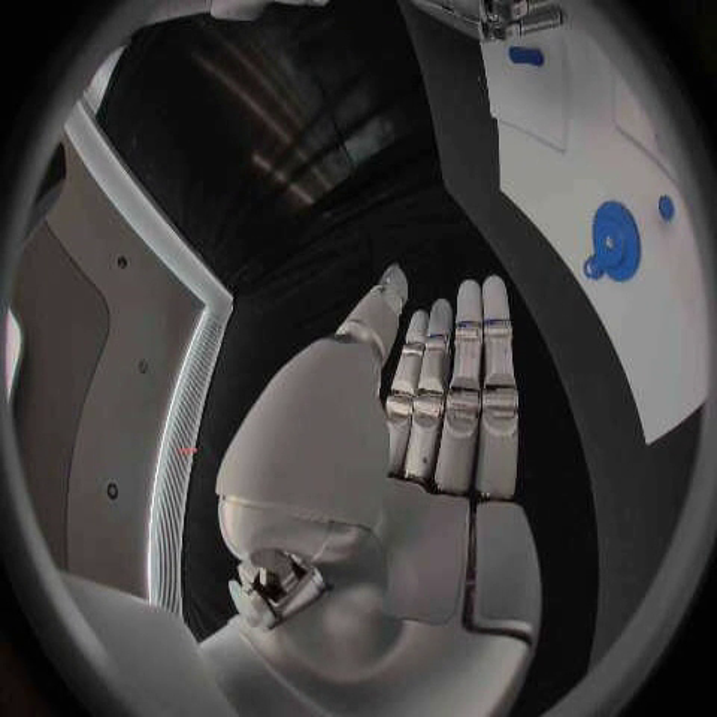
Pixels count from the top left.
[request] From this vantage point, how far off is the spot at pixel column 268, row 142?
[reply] 26.9 inches
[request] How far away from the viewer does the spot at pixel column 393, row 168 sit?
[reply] 32.4 inches
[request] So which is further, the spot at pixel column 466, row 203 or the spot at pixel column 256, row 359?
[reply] the spot at pixel column 256, row 359
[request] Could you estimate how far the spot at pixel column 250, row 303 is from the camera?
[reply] 51.4 inches
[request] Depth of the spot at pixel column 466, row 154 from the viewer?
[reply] 13.5 inches
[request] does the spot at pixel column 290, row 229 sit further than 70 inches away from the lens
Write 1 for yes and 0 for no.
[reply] 0
